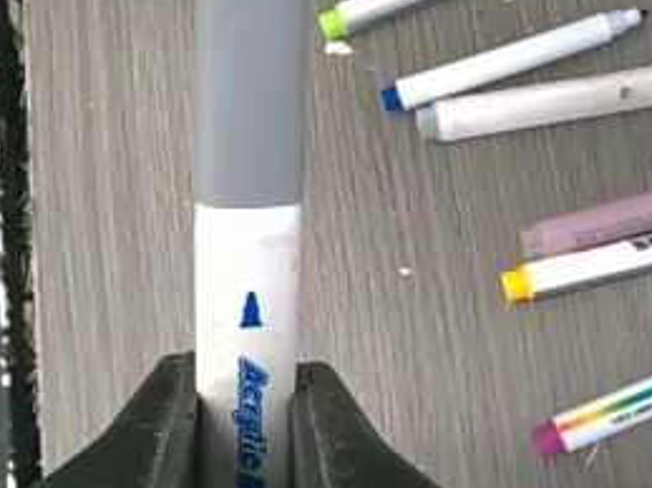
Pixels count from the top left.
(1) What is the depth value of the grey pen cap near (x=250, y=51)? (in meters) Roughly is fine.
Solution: 0.11 m
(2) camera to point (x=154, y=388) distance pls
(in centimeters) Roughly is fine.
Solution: 13 cm
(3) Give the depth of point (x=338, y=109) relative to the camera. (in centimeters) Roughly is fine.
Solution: 33 cm
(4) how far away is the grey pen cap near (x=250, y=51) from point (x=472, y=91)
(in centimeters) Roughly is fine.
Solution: 22 cm
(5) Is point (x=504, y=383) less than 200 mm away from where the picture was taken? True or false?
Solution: false
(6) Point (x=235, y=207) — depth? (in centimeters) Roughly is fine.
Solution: 11 cm
